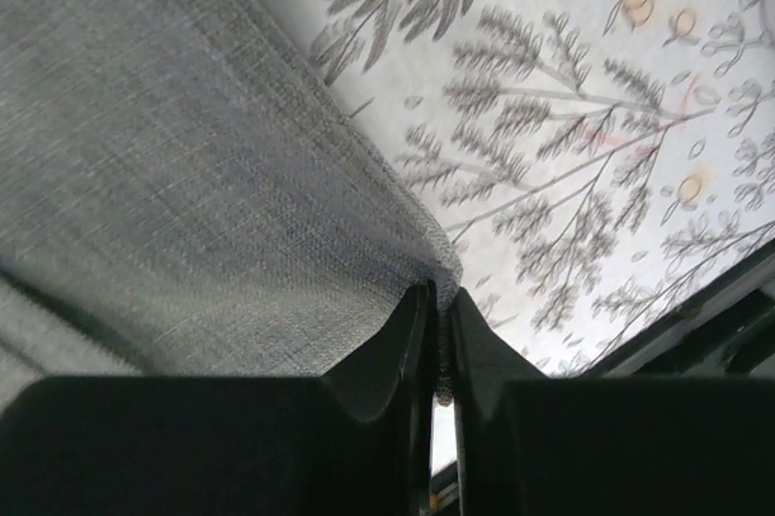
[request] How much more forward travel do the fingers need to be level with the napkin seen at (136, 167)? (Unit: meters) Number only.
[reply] 0.007
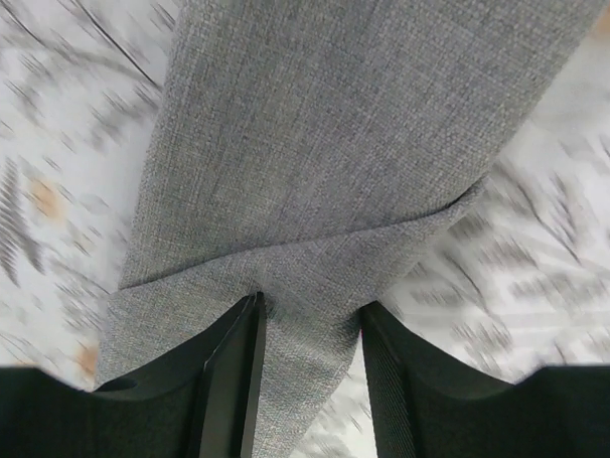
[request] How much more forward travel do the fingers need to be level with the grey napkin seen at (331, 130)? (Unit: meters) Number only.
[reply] 0.022
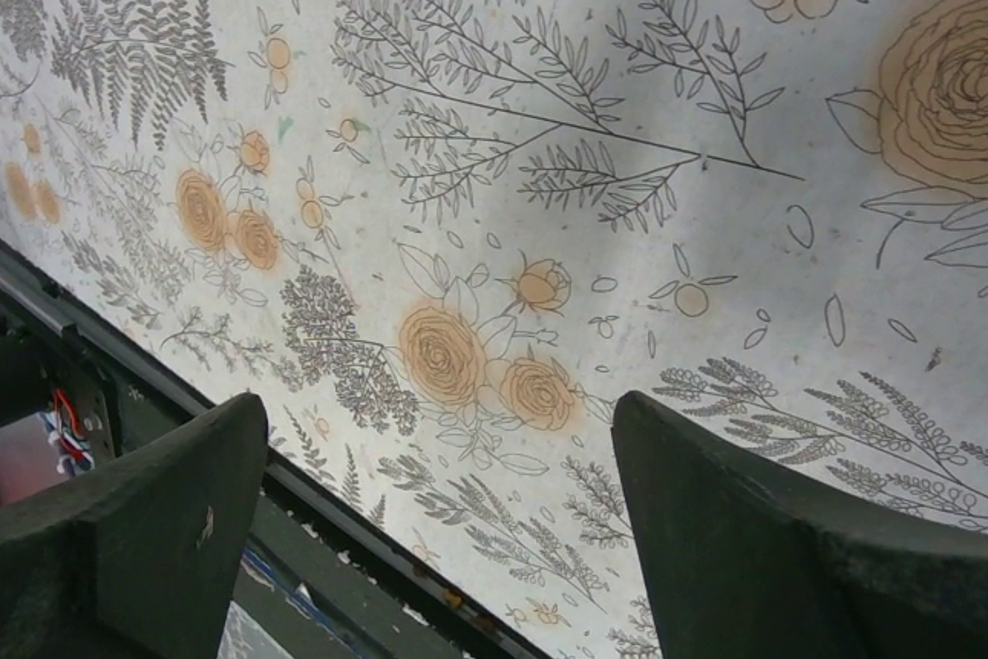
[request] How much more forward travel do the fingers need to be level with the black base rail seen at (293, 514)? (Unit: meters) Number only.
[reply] 0.069
